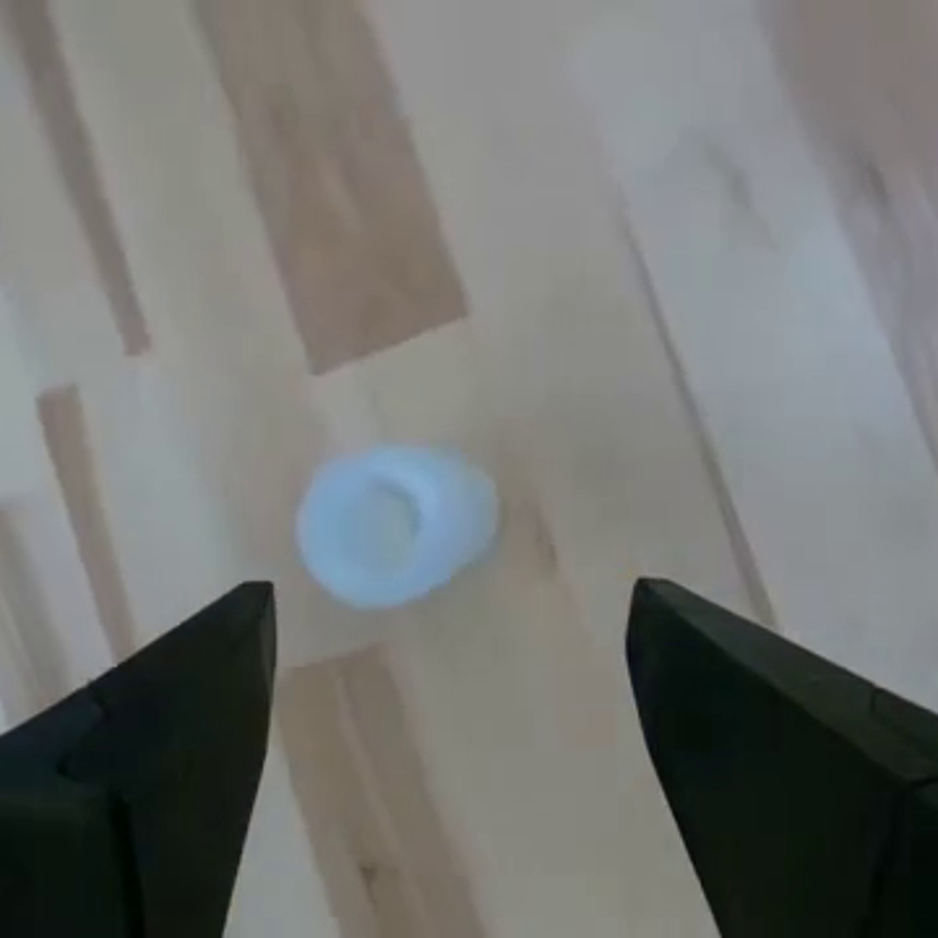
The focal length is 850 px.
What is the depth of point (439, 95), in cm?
22.2
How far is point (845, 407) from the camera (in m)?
0.195
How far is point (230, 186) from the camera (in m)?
0.239
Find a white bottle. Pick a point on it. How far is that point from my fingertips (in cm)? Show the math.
Where the fingertips would meet: pixel (463, 619), depth ≈ 10.9 cm
White bottle: pixel (399, 511), depth ≈ 16.2 cm
Ahead = object depth - fingertip depth = 16.2 - 10.9 = 5.3 cm
Right of the fingertips ≈ -0.7 cm
Down from the fingertips ≈ -1.2 cm
Total distance = sqrt(ahead^2 + right^2 + down^2) = sqrt(5.3^2 + (-0.7)^2 + (-1.2)^2) = 5.5 cm
